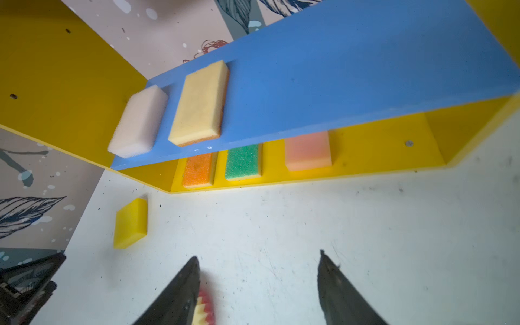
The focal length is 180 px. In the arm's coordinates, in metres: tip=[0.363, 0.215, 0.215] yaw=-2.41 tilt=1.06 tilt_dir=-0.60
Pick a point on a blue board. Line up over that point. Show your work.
Blue board: pixel (337, 70)
Spot straight below the gripper: (313, 271)
Offset right in the image ≈ 0.075 m
Offset up in the image ≈ 0.172 m
Image right, in the arm's axes = (cos(yaw), sin(yaw)) = (cos(-2.41), sin(-2.41)) = (-0.744, -0.668)
Image up, in the arm's axes = (-sin(yaw), cos(yaw)) = (0.668, -0.744)
Move = offset right * image right + offset up * image up = 0.075 * (-0.744, -0.668) + 0.172 * (0.668, -0.744) = (0.059, -0.178) m
Goal = tip + move = (0.363, 0.215) + (0.059, -0.178) = (0.422, 0.037) m
Length of the move = sqrt(0.059^2 + (-0.178)^2) = 0.188 m
Lined up to begin with (within 0.02 m)? 0.188 >= 0.02, so no
